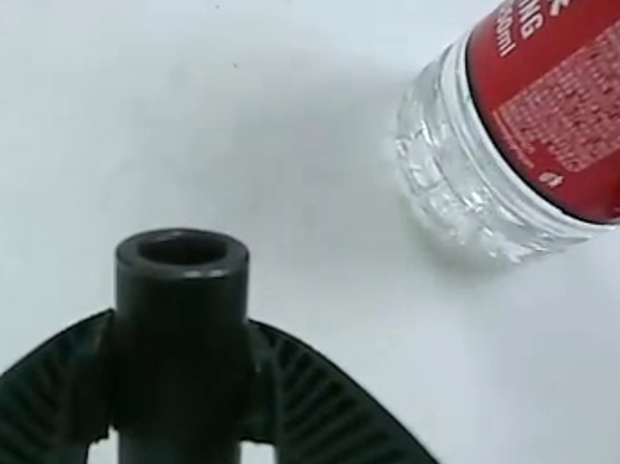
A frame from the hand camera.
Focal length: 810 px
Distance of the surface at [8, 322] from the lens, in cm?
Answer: approximately 16.2 cm
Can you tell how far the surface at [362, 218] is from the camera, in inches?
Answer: approximately 8.6 in
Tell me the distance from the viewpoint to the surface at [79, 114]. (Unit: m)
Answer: approximately 0.188 m
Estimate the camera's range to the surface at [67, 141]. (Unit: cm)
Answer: approximately 18.4 cm
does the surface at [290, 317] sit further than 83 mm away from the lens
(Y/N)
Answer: Y
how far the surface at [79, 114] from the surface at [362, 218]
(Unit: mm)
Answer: approximately 79 mm
